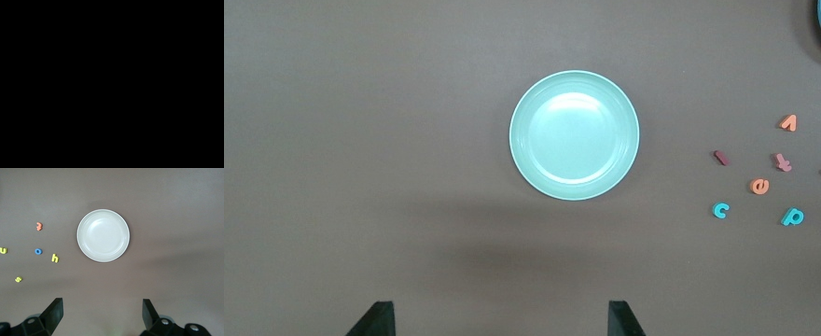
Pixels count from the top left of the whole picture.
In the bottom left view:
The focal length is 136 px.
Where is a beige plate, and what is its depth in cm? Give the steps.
Location: (103, 236)
Endpoints: (76, 235), (129, 235)
Apparent span = 129 - 76 = 53 px
Actual span ≈ 20.0 cm
Distance = focal length · actual span / apparent span = 136 · 20.0 / 53 = 51.3 cm
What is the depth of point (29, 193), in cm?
50.3
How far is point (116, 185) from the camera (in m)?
0.49
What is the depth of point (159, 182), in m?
0.48
